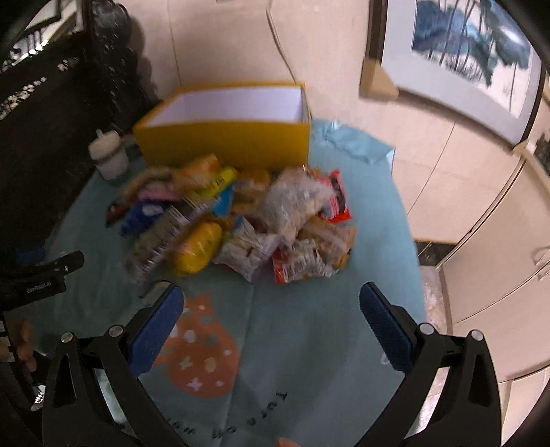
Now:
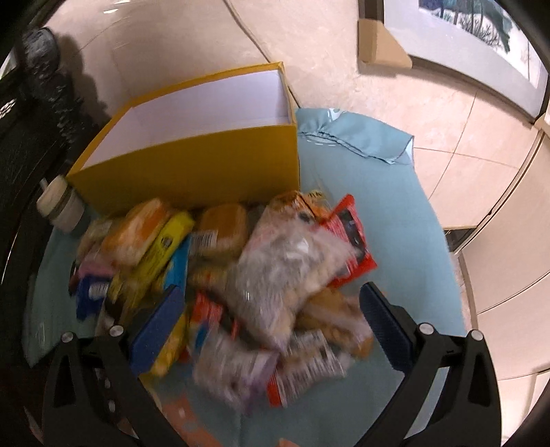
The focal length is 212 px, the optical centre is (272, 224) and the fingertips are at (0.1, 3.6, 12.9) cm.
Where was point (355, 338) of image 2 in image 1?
[335, 248]
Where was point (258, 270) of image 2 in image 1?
[281, 193]
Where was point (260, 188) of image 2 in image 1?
[280, 161]
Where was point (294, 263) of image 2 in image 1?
[302, 191]
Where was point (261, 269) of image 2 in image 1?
[283, 193]
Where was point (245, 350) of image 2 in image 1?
[262, 232]
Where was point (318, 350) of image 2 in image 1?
[311, 249]
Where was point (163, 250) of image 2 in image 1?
[217, 185]
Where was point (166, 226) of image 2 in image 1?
[221, 172]
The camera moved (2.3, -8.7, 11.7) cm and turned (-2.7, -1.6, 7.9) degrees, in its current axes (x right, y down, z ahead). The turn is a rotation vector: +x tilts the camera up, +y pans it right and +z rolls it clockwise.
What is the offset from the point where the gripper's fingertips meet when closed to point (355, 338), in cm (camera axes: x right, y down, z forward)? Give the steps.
Match in image 1: (335, 248)
Lens distortion: too large to triangulate
Estimated depth ≈ 15.2 cm
Right of the camera ≈ 7.0 cm
Down from the camera ≈ 9.6 cm
Offset = (right, down, depth) − fingertips = (7.0, 9.6, 15.2) − (0.1, 3.6, 12.9) = (6.9, 6.0, 2.3) cm
Between the fingers? no
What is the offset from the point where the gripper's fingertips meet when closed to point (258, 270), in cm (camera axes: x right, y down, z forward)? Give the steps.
Match in image 1: (281, 193)
Lens distortion: small
Corrected for the turn = (281, 193) rotated by (2.7, 1.6, -7.9) degrees = (282, 181)
Parallax in y = 181 − 270 = -89 px
Pixels from centre = 181 − 224 = -43 px
Depth = (focal length × move down − pixels from centre × move ahead) ÷ parallax = (212 × (-8.7) − (-43) × 11.7) ÷ (-89) = (-1844.4 − (-503.1)) ÷ (-89) = -1341.3 ÷ (-89) = 15.1 cm
Right of the camera = (x − centre x) × depth ÷ focal length = (258 − 272) × 15.1 ÷ 212 = -1.0 cm
Down from the camera = (y − centre y) × depth ÷ focal length = (270 − 224) × 15.1 ÷ 212 = 3.3 cm
Offset = (right, down, depth) − fingertips = (-1.0, 3.3, 15.1) − (0.1, 3.6, 12.9) = (-1.1, -0.3, 2.2) cm
Between the fingers? no
